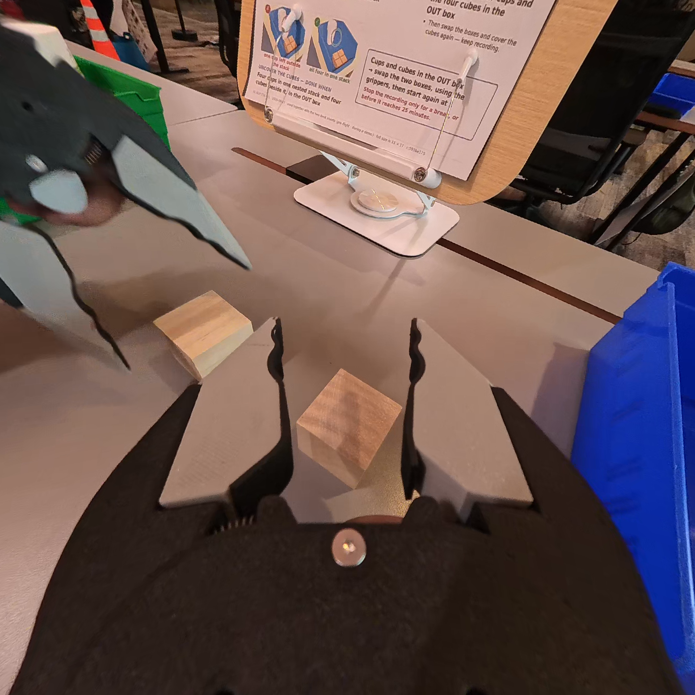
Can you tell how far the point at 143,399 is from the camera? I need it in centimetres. 23.2 centimetres
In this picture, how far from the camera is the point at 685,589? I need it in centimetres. 10.4 centimetres
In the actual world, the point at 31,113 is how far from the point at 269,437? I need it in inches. 7.5 inches
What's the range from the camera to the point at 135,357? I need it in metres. 0.253 metres
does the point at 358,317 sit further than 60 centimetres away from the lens no
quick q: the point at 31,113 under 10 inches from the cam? yes
